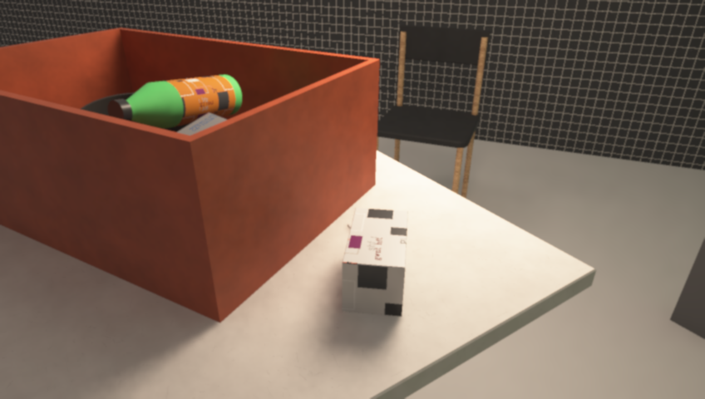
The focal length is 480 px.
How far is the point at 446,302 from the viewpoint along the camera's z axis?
0.576m

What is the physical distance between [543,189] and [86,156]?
2.494m

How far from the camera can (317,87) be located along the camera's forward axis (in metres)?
0.607

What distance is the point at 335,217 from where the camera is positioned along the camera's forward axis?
2.428 feet

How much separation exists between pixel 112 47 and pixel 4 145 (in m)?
0.442

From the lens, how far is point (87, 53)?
3.075 ft

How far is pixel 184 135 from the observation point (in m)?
0.451

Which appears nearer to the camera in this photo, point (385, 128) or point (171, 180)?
point (171, 180)

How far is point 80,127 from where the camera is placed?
0.514 m

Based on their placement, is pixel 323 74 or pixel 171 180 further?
pixel 323 74

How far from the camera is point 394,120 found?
88.48 inches

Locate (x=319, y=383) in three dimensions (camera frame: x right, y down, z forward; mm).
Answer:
(-32, 181, 469)

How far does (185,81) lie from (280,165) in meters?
0.214

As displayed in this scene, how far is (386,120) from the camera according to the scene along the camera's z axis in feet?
7.371

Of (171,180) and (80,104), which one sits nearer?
(171,180)

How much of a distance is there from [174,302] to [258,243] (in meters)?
0.123

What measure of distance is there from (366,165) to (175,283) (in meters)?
0.367

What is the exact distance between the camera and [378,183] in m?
0.858

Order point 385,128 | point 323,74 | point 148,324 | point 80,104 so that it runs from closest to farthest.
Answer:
1. point 148,324
2. point 323,74
3. point 80,104
4. point 385,128

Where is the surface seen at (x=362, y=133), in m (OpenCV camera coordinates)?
(0.016, -0.105, 0.757)

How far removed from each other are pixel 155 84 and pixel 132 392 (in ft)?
1.255

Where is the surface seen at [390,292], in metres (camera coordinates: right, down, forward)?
(0.043, 0.104, 0.538)

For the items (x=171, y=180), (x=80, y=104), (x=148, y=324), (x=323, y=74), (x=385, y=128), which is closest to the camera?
(x=171, y=180)
